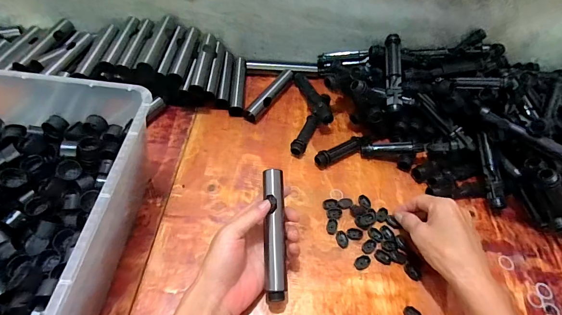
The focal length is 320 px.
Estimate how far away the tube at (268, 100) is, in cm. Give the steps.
Opposite edges: (291, 70), (247, 120)
Actual size ≈ 12.1 cm
Apparent size = √((291 − 247)² + (120 − 70)²) = 67 px
Depth = focal length × actual size / apparent size = 320 × 12.1 / 67 = 57.8 cm
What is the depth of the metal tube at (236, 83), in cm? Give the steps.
Opposite edges: (239, 57), (236, 116)
Actual size ≈ 11.0 cm
Apparent size = √((239 − 236)² + (116 − 57)²) = 59 px
Depth = focal length × actual size / apparent size = 320 × 11.0 / 59 = 59.7 cm
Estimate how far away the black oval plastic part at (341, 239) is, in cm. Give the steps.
Opposite edges: (337, 231), (346, 247)
Actual size ≈ 2.5 cm
Apparent size = √((346 − 337)² + (247 − 231)²) = 18 px
Depth = focal length × actual size / apparent size = 320 × 2.5 / 18 = 44.4 cm
